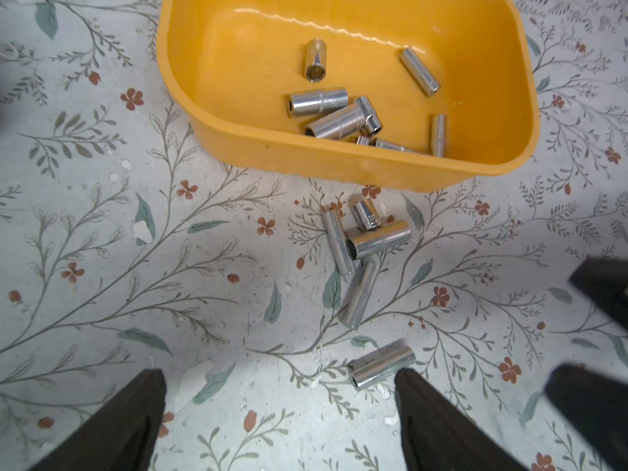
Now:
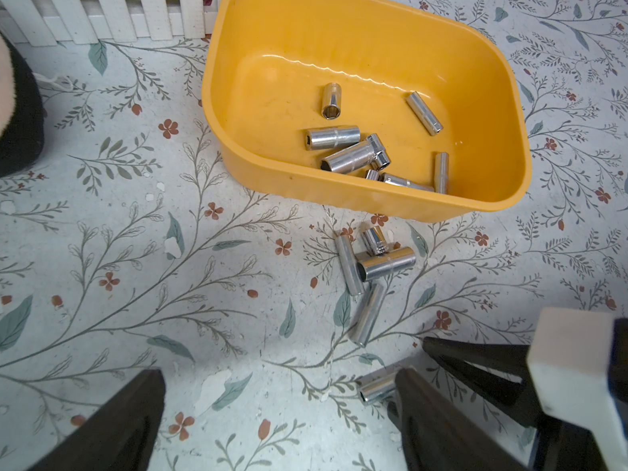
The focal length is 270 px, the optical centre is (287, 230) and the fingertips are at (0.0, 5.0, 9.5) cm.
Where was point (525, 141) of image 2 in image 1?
[533, 96]
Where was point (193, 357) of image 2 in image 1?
[170, 349]
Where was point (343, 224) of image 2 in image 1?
[331, 198]
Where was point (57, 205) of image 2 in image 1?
[8, 191]
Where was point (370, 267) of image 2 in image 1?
[361, 243]
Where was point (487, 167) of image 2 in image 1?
[489, 127]
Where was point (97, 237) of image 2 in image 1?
[56, 224]
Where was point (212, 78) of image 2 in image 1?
[169, 32]
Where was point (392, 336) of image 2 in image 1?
[386, 316]
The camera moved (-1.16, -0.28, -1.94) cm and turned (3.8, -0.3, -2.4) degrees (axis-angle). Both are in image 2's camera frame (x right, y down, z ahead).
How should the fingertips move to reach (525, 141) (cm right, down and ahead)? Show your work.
Same point in image 1: (533, 96)
Lens distortion: small, but non-square pixels can throw off triangulation
Depth by eye ≈ 21.3 cm
Right of the camera ≈ 18.9 cm
Down from the camera ≈ -6.7 cm
Offset = (right, down, depth) - fingertips = (18.9, -6.7, 21.3) - (0.0, 5.0, 9.5) = (18.9, -11.7, 11.8) cm
Would the fingertips close on that exact spot? no
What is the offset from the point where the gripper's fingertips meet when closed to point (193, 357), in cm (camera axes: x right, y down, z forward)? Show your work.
Same point in image 1: (170, 349)
Lens distortion: small
Corrected for the turn = (170, 349) rotated by (-3.8, 0.3, 2.4) degrees = (163, 366)
Parallax in x = 163 - 193 = -30 px
Pixels from centre = 163 - 287 = -124 px
Depth = (focal length · move right - pixels from centre · move ahead) / parallax = (270 · (-1.16) - (-124) · (-1.94)) / (-30) = (-313.2 - 240.56) / (-30) = -553.76 / (-30) = 18.5 cm
Right of the camera ≈ -6.4 cm
Down from the camera ≈ 8.1 cm
Offset = (right, down, depth) - fingertips = (-6.4, 8.1, 18.5) - (0.0, 5.0, 9.5) = (-6.4, 3.1, 9.0) cm
Would the fingertips close on that exact spot? no
